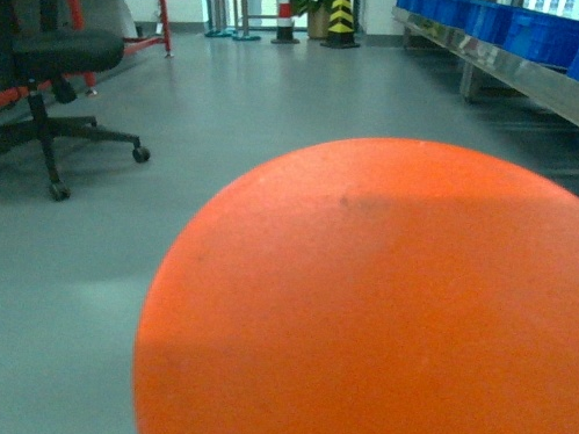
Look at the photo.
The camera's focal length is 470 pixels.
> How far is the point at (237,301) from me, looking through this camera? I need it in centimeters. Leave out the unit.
7.3
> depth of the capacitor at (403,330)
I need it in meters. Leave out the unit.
0.067
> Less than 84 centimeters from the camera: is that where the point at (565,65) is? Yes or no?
No
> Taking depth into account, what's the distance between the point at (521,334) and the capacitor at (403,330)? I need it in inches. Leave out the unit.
0.7
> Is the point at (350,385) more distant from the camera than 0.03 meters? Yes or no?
Yes
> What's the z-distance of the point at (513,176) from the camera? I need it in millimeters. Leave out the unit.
92
